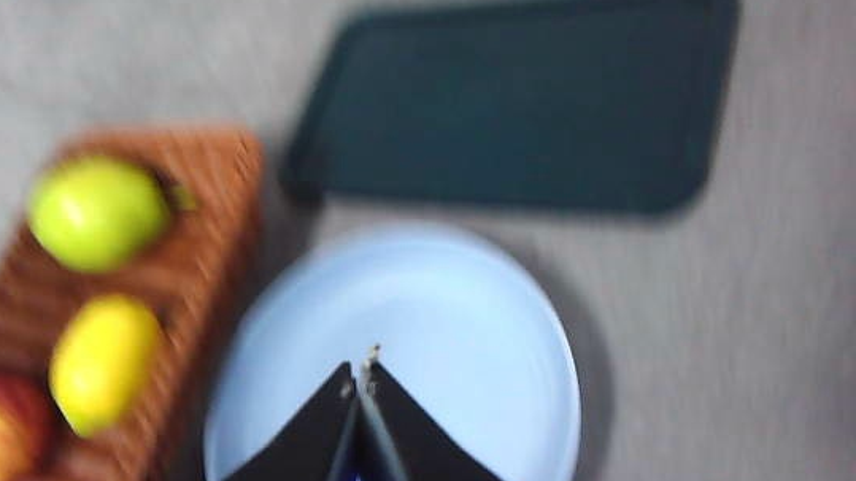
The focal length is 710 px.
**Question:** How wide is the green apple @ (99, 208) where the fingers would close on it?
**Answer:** ~3.2 in

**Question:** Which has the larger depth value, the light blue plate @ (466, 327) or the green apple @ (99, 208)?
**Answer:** the green apple

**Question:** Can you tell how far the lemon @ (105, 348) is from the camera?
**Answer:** ~16.1 in

